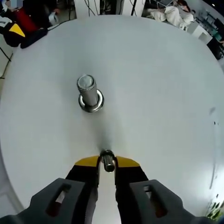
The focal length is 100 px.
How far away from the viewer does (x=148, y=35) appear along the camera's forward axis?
222 mm

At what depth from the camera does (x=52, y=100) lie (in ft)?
0.491

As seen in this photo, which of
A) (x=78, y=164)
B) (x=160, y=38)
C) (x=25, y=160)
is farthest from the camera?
(x=160, y=38)

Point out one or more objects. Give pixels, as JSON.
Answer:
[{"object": "small upright bolt", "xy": [108, 159]}]

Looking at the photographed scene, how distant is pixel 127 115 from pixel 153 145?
0.068 metres

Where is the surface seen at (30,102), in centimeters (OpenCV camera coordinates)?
(-16.0, -2.0, 14.5)

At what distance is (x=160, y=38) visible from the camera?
0.227m

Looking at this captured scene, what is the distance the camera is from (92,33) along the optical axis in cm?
20.1

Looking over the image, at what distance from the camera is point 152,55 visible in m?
0.196

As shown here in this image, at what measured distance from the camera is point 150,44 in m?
0.208

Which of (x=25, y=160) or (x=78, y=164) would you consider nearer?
(x=78, y=164)

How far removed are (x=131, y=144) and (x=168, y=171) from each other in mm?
98

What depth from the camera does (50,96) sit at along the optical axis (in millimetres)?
151

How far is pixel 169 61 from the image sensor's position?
19.9cm

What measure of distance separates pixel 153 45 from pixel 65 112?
27.1 centimetres

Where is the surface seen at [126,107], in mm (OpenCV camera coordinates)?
(24, -8, 158)

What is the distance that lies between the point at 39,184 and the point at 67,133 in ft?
0.414
